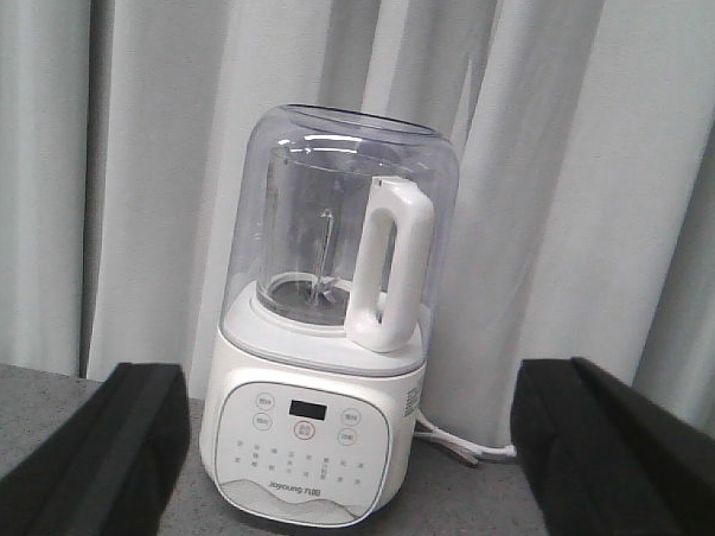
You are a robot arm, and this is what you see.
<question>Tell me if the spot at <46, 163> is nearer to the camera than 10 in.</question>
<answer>Nope</answer>
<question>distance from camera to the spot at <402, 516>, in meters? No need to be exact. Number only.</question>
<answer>0.58</answer>
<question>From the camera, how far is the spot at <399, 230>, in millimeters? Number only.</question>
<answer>485</answer>
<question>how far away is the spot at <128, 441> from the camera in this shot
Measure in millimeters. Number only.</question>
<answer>86</answer>
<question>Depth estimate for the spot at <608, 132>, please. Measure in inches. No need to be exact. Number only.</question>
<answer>25</answer>
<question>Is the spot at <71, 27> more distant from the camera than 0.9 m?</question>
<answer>Nope</answer>
